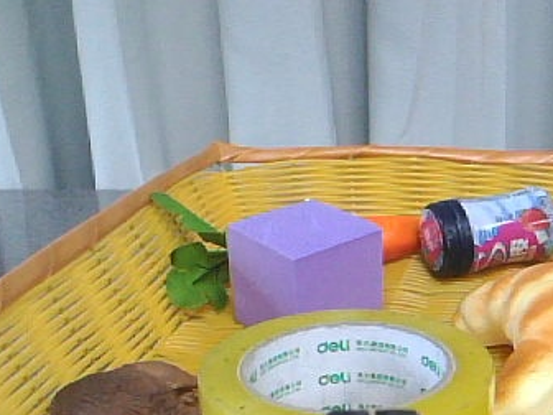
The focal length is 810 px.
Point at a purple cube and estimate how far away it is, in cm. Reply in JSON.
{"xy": [305, 262], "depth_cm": 39.4}
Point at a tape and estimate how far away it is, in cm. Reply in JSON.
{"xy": [346, 382], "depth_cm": 34.5}
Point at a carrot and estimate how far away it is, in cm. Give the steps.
Pixel: (400, 234)
Opposite edges: (392, 261), (394, 216)
Apparent size = sqrt((394 - 392)^2 + (261 - 216)^2) = 45 px
Real size ≈ 2.9 cm
Depth = focal length * real size / apparent size = 810 * 2.9 / 45 = 52.2 cm
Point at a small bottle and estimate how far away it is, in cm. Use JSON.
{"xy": [489, 231], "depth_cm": 49.0}
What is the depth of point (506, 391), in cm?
33.3
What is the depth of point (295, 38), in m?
0.685
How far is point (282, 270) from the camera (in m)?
0.398
